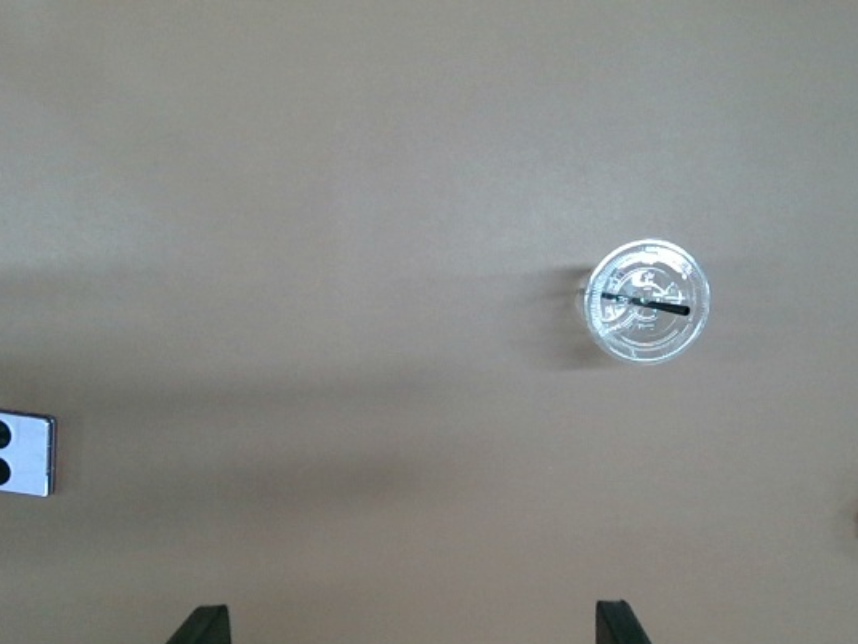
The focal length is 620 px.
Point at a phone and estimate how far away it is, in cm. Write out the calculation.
Pixel: (15, 454)
Endpoints: (12, 492), (17, 414)
Span in pixels = √((17 - 12)² + (492 - 414)²) = 78 px
Physical span ≈ 8.6 cm
Depth = focal length · physical span / span in pixels = 620 · 8.6 / 78 = 68.4 cm
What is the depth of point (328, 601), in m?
0.69
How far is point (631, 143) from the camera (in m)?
0.60
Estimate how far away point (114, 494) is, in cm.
67.2
